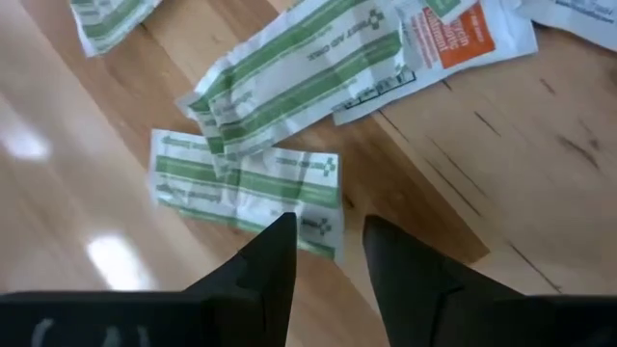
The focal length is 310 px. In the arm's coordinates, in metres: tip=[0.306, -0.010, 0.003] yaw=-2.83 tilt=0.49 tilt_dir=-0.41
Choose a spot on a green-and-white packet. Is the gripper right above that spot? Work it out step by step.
Green-and-white packet: pixel (308, 206)
Going straight down, the gripper lands at: (343, 227)
Gap right in the picture ≈ -0.013 m
Gap up in the picture ≈ 0.007 m
Picture right, in the arm's axes = (cos(yaw), sin(yaw)) = (cos(-2.83), sin(-2.83)) = (-0.952, -0.307)
Picture up, in the arm's axes = (-sin(yaw), cos(yaw)) = (0.307, -0.952)
Move = gap right × picture right + gap up × picture up = -0.013 × (-0.952, -0.307) + 0.007 × (0.307, -0.952) = (0.015, -0.003) m
Goal = tip + move = (0.306, -0.010) + (0.015, -0.003) = (0.321, -0.013) m
Length of the move = √(0.015² + (-0.003)²) = 0.015 m
Lined up (within 0.02 m)? 0.015 < 0.02, so yes
